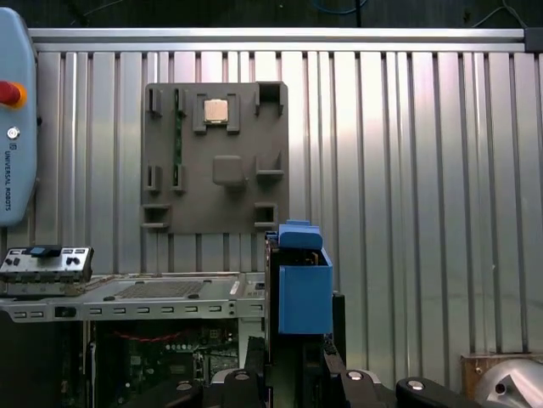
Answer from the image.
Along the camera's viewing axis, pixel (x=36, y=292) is 34.8 cm out.
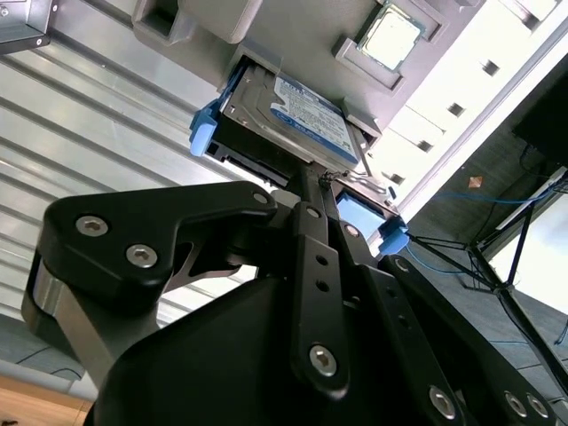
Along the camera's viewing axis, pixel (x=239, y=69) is 24.2 cm out.
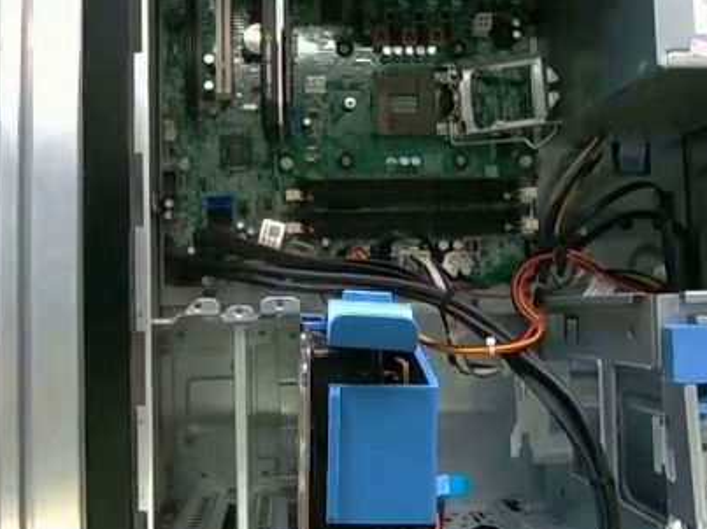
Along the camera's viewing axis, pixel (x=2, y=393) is 44.0 cm out.
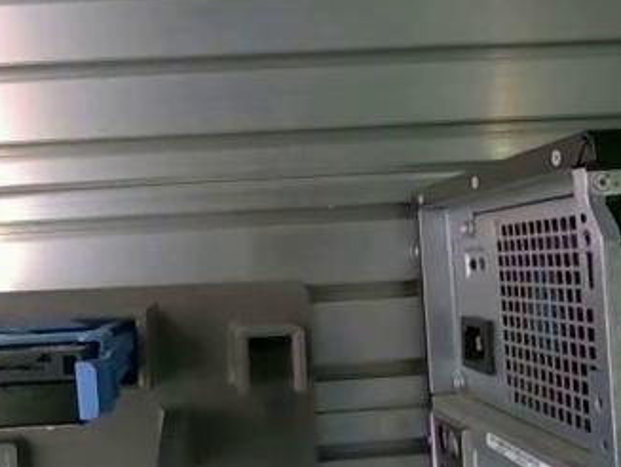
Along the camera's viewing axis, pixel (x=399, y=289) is 38.8 cm out.
